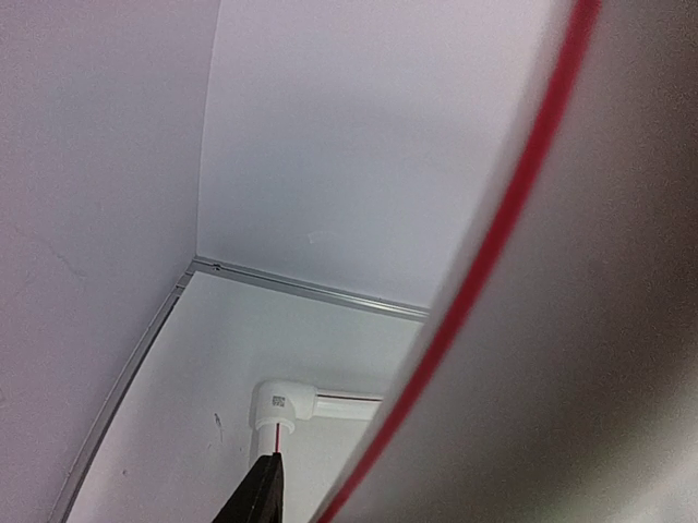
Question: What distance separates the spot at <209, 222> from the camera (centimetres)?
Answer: It's roughly 49.2 centimetres from the lens.

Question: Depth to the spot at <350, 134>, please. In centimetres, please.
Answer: Close to 41.2 centimetres.

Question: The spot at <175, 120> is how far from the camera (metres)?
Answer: 0.335 metres from the camera.

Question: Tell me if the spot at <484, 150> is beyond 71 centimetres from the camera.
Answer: Nope.

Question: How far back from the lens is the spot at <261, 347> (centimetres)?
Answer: Close to 36.1 centimetres.

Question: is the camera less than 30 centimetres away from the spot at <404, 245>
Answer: Nope.

